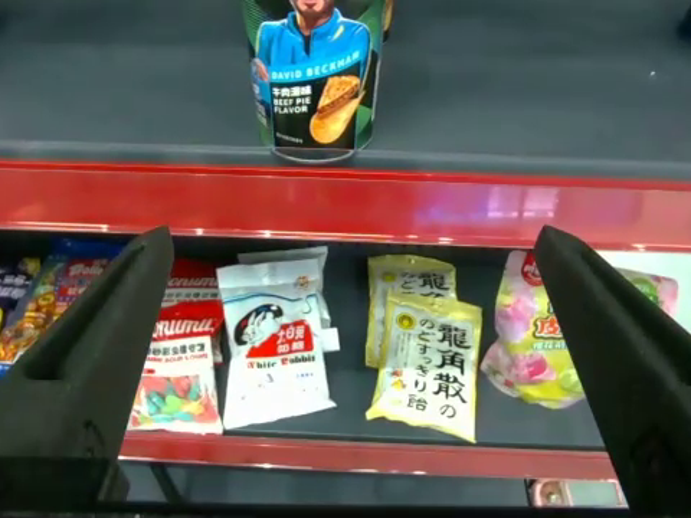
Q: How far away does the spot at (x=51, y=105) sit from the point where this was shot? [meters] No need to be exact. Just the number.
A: 0.29
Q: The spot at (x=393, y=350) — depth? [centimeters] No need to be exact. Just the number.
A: 63
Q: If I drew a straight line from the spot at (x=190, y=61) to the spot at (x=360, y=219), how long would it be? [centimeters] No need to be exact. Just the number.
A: 18
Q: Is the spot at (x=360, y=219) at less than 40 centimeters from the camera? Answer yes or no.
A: yes
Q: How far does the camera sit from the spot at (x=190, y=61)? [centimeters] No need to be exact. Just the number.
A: 34
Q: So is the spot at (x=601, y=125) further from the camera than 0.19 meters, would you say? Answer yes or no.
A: yes
